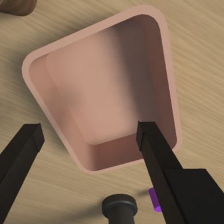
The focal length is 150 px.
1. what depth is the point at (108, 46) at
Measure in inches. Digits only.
8.1
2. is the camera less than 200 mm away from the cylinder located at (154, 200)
no
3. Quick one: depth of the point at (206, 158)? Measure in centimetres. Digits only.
33.4
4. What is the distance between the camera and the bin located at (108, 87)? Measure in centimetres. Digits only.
23.4
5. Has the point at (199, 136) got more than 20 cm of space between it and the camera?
yes
